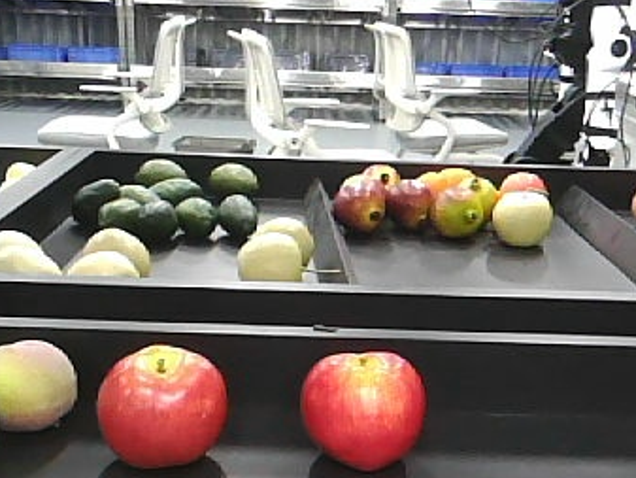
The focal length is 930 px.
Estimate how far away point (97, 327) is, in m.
0.807
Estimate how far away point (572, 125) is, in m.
2.305
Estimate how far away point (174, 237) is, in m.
1.333
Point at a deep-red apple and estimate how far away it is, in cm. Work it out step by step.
Location: (363, 397)
Edges: (301, 411), (425, 411)
Size in pixels = 425 - 301 = 124 px
Actual size ≈ 9.7 cm
Depth = focal length * actual size / size in pixels = 930 * 9.7 / 124 = 72.8 cm
